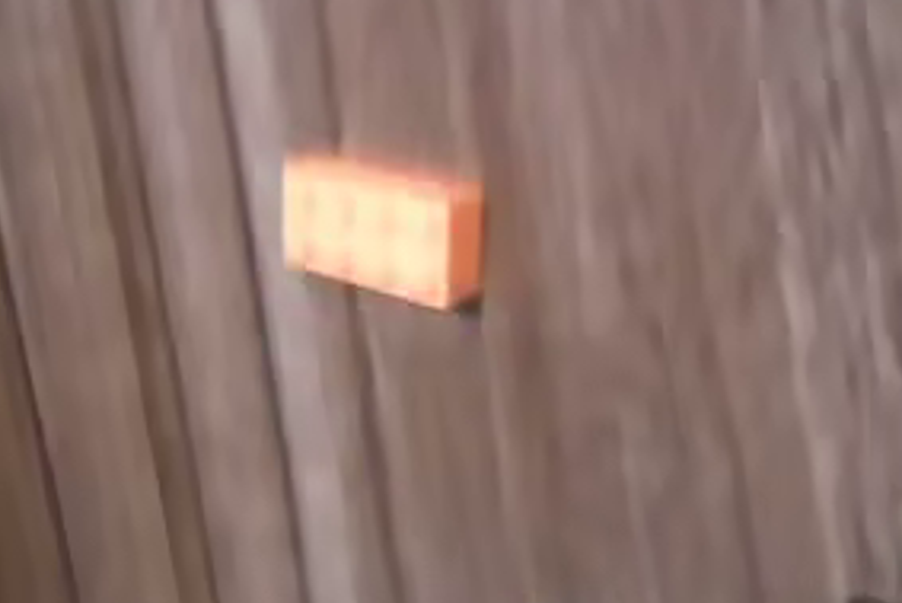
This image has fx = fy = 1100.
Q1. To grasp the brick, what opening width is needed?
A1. 1.9 cm

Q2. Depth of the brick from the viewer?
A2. 16.5 cm

